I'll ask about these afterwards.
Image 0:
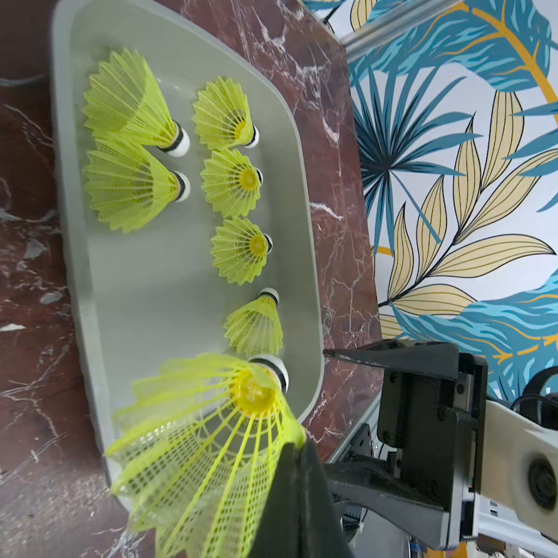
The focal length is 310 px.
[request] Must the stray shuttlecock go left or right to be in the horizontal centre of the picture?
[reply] right
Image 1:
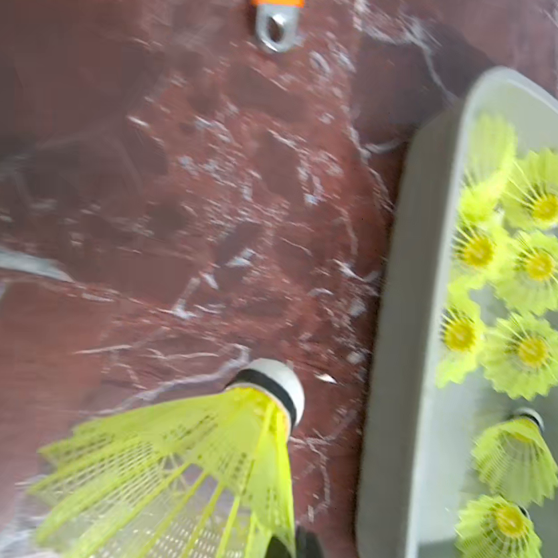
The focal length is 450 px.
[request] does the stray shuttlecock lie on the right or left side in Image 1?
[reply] right
